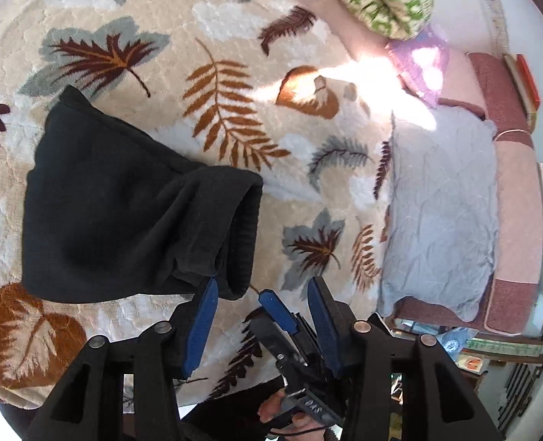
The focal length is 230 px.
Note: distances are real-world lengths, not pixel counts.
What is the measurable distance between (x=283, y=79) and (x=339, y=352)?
0.348 metres

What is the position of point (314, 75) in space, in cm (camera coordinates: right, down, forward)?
(7.9, -25.8, 35.3)

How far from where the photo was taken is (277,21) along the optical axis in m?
0.294

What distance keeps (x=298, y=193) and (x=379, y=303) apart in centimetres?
39.8

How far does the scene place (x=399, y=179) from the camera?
1.772ft

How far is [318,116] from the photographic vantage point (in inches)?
14.07

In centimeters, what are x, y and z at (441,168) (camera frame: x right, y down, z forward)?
(45.0, -13.6, 48.4)

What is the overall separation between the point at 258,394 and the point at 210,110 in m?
0.409

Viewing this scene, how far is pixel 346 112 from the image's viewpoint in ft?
1.364

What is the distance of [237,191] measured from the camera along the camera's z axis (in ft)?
0.526

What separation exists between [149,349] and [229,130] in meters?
0.240

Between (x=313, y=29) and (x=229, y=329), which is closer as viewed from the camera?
(x=229, y=329)

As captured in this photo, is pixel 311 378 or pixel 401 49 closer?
pixel 311 378

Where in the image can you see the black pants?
(121,215)

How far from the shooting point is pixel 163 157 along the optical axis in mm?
183

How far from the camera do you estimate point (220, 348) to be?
0.242 meters

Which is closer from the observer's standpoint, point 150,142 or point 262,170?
point 150,142

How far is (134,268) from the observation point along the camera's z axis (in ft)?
0.484
